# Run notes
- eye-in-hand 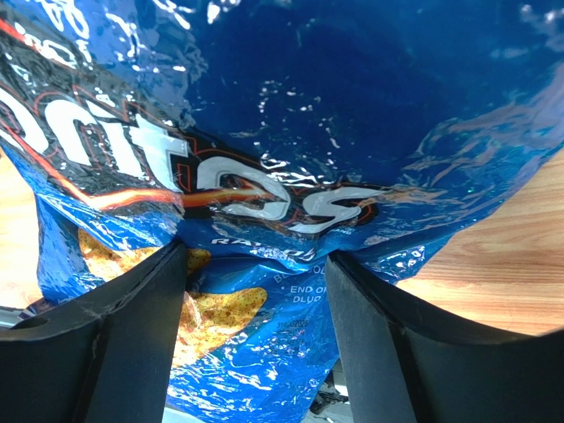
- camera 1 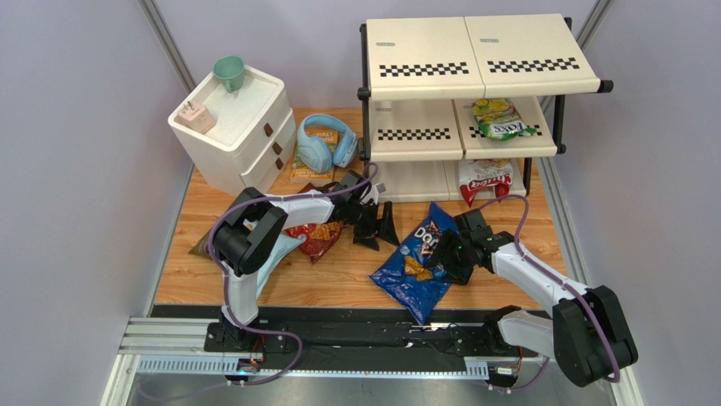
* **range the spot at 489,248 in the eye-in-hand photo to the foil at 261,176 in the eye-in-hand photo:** 0.08 meters
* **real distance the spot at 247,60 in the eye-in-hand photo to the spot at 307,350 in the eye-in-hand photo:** 0.13 meters
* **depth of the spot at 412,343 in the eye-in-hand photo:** 0.07 meters
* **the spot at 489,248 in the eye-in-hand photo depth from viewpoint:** 0.13 meters
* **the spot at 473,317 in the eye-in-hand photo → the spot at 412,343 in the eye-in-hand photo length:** 0.10 meters
